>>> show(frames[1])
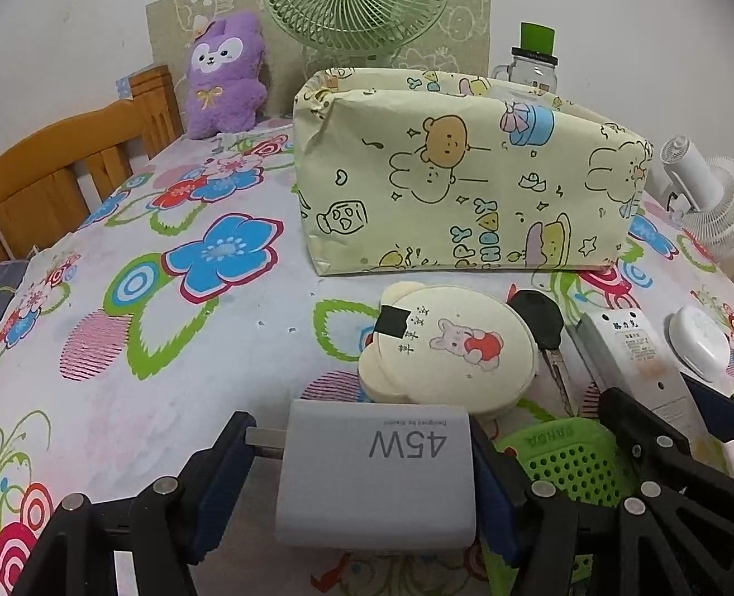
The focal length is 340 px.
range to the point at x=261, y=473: 11.0 centimeters.
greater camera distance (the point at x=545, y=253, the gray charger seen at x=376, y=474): The point at x=545, y=253.
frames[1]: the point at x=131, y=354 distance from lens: 15.0 centimeters.
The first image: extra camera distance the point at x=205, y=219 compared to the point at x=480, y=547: 16.0 centimeters.
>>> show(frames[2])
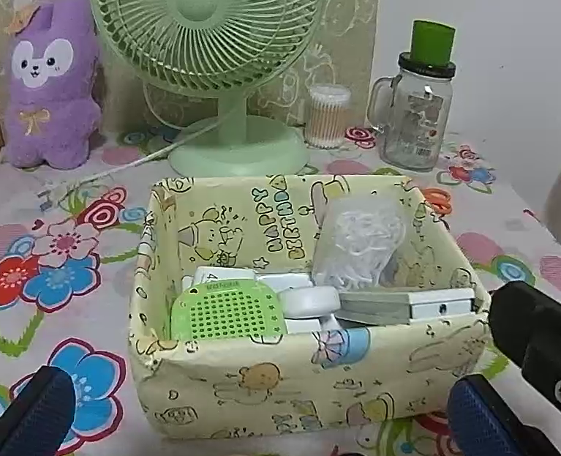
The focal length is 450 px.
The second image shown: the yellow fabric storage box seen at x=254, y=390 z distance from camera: 21.8 centimeters.
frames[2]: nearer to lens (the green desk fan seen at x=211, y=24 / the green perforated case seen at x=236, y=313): The green perforated case.
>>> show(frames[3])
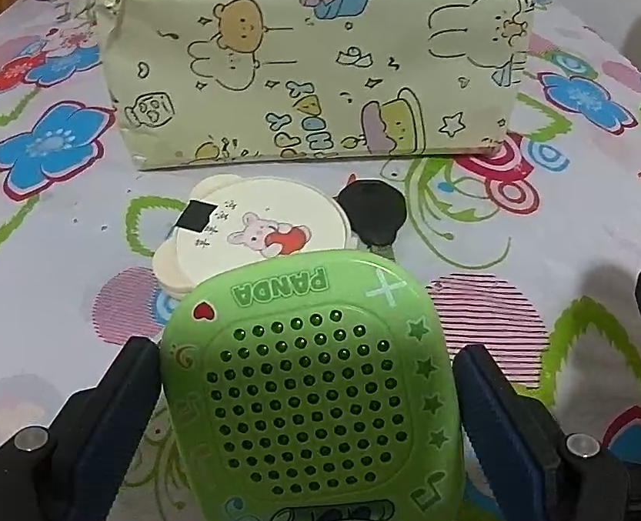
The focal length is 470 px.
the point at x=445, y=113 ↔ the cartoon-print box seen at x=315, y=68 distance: 6.9 centimeters.
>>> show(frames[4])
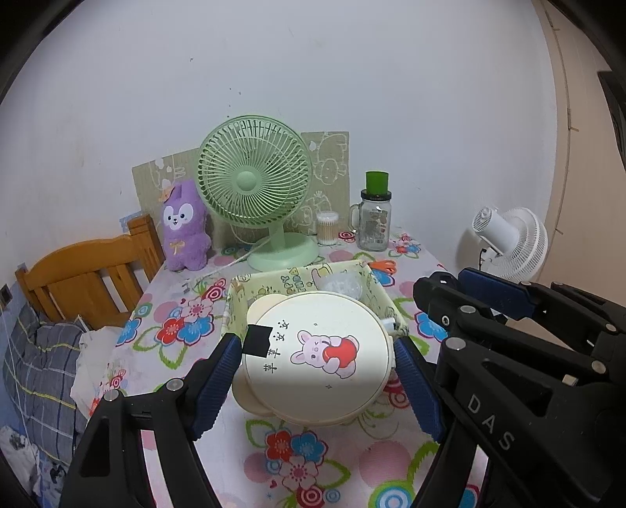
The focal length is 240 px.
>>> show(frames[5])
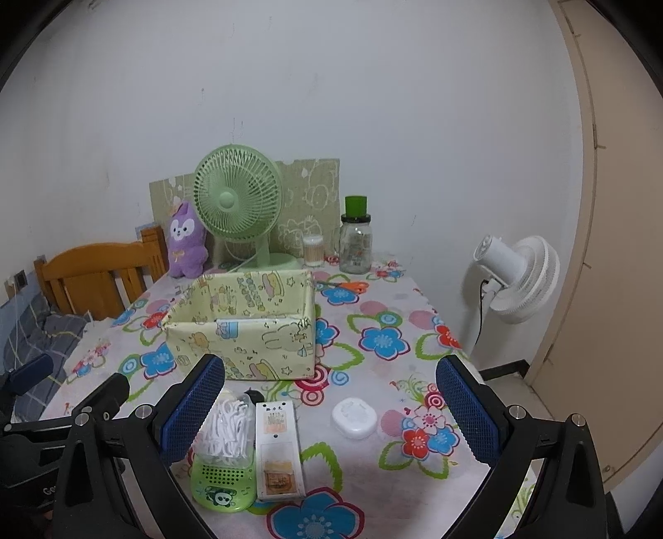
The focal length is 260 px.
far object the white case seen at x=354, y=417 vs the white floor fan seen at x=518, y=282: The white floor fan.
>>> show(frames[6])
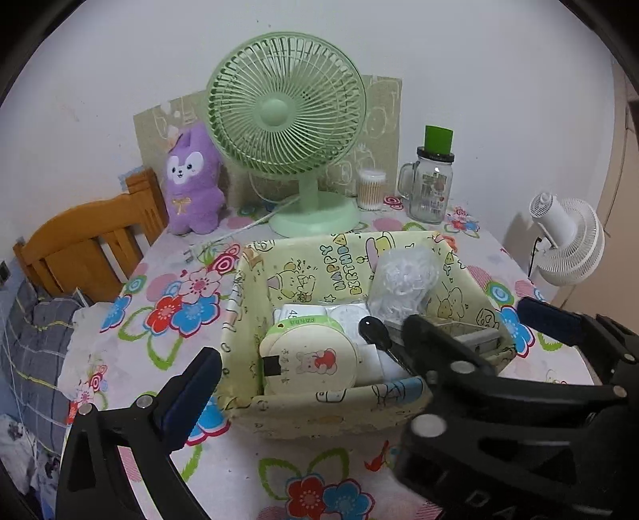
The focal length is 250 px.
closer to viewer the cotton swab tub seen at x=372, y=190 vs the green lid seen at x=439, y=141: The green lid.
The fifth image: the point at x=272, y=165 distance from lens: 44.7 centimeters.
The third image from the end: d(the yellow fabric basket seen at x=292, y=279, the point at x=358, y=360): 24.3 centimeters.
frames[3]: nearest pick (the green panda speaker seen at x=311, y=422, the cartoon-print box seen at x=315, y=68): The green panda speaker.
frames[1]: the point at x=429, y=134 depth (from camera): 13.0 centimeters.
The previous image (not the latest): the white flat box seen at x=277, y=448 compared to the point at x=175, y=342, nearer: The white flat box seen at x=277, y=448.
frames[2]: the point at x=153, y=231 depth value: 27.0 centimeters.
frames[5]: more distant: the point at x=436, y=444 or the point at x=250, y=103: The point at x=250, y=103.
